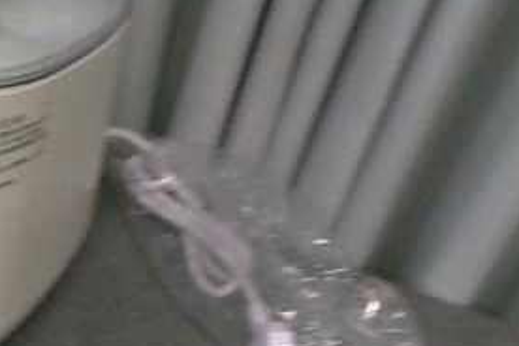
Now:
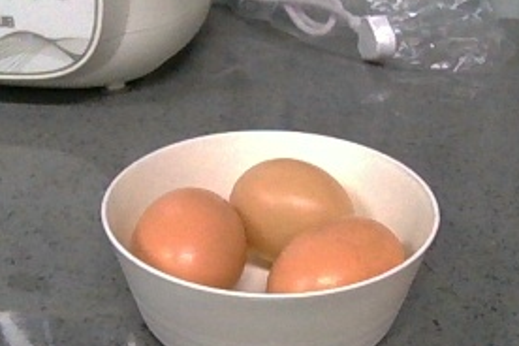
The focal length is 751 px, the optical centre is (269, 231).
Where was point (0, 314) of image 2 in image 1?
out of view
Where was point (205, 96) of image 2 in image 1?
out of view
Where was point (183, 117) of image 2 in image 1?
out of view
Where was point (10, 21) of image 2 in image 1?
out of view
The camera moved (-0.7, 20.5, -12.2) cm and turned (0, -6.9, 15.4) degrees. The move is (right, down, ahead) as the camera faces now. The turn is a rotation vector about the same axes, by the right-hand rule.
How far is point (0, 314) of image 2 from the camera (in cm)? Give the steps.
In image 1: out of view, so can't triangulate
Estimated depth ≈ 28.9 cm
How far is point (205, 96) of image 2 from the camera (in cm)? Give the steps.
In image 1: out of view, so can't triangulate
Estimated depth ≈ 49.0 cm
